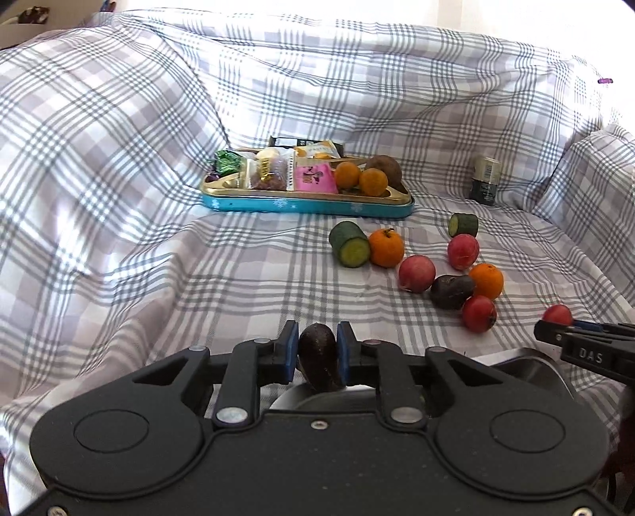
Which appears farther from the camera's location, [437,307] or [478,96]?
[478,96]

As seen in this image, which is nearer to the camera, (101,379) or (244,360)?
(244,360)

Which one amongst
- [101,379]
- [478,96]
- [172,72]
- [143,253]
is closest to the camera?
[101,379]

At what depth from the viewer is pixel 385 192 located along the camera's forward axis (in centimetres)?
40.4

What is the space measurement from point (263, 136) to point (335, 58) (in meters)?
0.210

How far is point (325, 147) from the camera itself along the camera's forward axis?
51.3 centimetres

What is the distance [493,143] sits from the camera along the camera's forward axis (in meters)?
0.494

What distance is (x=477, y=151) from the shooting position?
0.513 m

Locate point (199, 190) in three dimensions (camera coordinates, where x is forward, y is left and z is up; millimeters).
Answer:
(416, 184, 105)

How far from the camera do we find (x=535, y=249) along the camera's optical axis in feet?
1.292

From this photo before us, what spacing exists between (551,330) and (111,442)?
0.892 feet

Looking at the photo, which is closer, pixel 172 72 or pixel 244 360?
pixel 244 360

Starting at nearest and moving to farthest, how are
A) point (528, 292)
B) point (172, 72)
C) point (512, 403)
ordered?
point (512, 403) < point (528, 292) < point (172, 72)

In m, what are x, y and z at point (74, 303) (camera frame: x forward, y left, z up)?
(0.210, 0.237, -0.042)

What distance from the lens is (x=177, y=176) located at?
39.4cm

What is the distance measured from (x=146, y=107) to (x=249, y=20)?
24.6 centimetres

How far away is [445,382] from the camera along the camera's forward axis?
0.073 m

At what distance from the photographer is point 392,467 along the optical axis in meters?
0.045

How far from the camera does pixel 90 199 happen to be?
0.257 metres

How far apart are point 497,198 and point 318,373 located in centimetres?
58.9

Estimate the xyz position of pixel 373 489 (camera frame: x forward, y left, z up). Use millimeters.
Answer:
(40, -9, -40)

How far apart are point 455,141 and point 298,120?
1.028 feet

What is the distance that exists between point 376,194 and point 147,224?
0.999 feet
